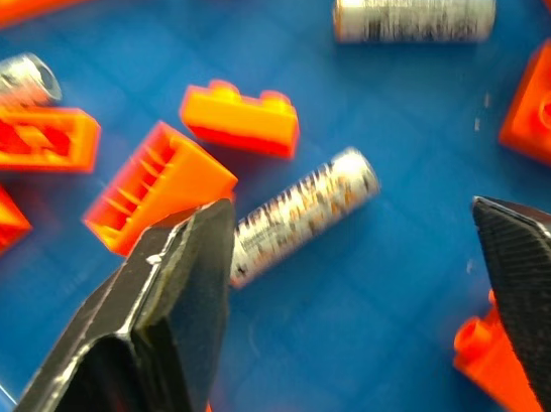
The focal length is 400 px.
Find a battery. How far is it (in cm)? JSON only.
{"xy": [343, 184], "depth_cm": 10.8}
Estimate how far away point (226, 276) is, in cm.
9.4
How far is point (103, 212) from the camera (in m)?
0.104
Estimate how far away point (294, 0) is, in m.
0.134
